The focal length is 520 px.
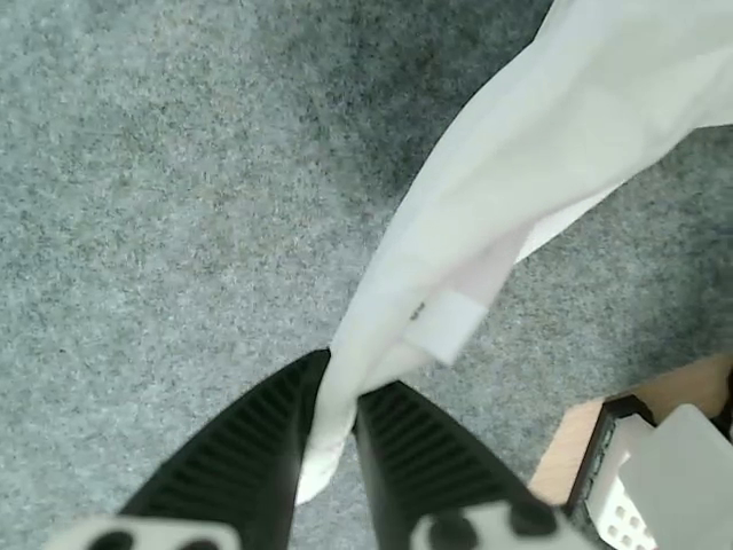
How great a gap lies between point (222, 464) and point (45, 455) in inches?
8.28

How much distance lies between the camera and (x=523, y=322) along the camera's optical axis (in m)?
0.21

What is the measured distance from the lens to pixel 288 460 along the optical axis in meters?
0.10

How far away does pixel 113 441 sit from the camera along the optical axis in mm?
244

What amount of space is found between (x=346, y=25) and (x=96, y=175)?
0.11m

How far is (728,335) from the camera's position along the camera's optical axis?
20.9 centimetres

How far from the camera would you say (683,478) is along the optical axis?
0.639 feet

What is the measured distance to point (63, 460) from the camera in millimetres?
249

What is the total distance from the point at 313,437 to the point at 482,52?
0.14 m

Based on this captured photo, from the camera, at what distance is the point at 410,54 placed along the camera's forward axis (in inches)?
7.03

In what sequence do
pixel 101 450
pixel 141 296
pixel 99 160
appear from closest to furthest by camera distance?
1. pixel 99 160
2. pixel 141 296
3. pixel 101 450

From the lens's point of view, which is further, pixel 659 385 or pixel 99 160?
pixel 659 385

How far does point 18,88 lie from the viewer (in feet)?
0.62

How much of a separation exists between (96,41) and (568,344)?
0.690 ft

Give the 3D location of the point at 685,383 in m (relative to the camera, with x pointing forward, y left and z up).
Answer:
(0.224, -0.138, -0.046)

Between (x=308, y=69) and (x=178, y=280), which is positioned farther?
(x=178, y=280)

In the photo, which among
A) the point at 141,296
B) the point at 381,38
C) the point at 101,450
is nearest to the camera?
the point at 381,38

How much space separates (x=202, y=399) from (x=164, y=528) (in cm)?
16.7

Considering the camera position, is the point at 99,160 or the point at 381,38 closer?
the point at 381,38

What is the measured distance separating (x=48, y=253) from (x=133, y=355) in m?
0.05

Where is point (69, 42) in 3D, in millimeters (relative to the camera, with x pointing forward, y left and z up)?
(182, 104, 82)

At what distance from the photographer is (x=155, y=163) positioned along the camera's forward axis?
196mm

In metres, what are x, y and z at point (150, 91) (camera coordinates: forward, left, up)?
(0.187, 0.077, 0.067)
